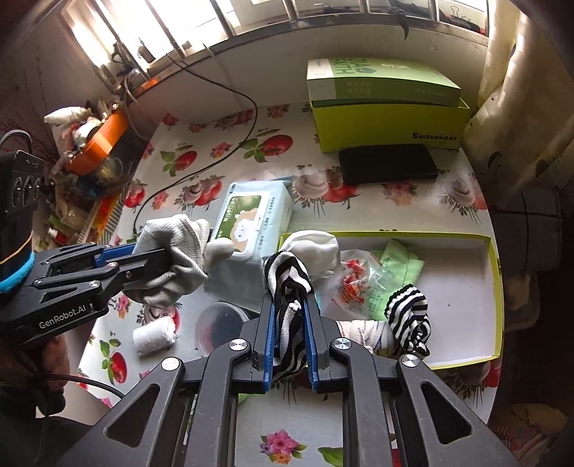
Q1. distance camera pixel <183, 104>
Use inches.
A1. About 18.7 in.

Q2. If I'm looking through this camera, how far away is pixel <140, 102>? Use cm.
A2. About 44.6 cm.

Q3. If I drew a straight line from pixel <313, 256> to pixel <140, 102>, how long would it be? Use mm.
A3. About 671 mm.

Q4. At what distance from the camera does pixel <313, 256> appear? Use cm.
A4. About 22.1 cm.

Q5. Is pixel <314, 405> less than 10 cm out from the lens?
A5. No.

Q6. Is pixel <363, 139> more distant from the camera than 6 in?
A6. Yes.

